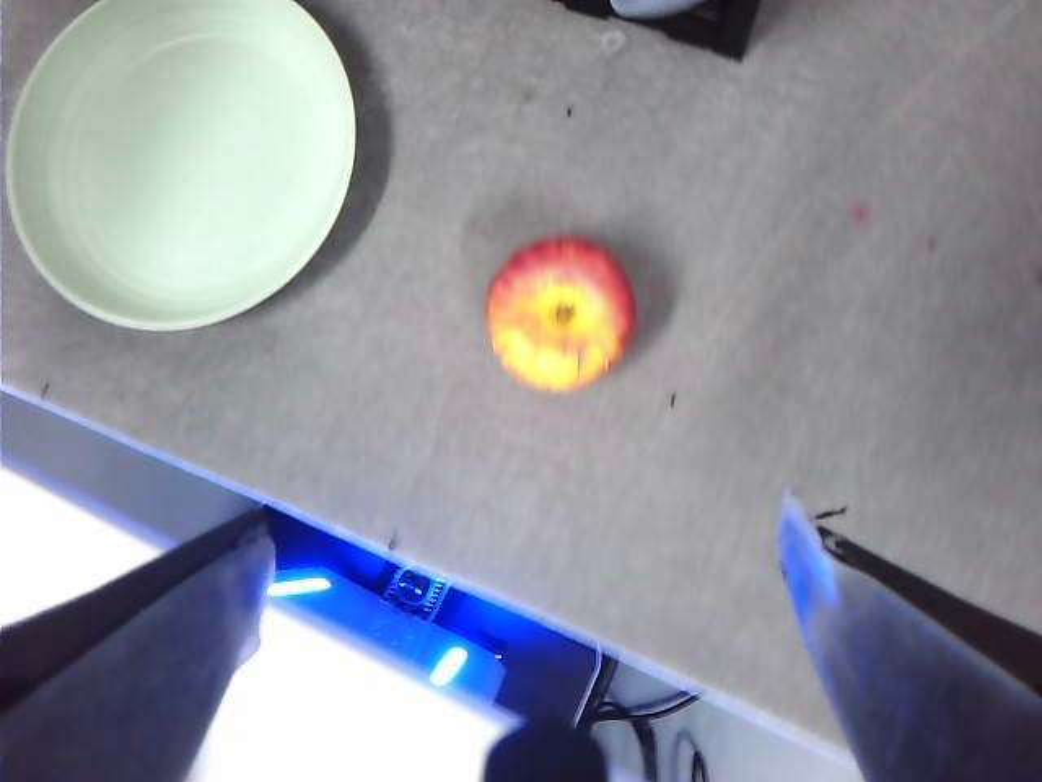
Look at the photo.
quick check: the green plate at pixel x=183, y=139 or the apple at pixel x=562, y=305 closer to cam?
the apple
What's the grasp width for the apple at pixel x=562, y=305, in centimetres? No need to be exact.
approx. 7 centimetres
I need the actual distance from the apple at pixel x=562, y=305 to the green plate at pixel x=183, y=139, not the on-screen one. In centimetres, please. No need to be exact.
approx. 25 centimetres
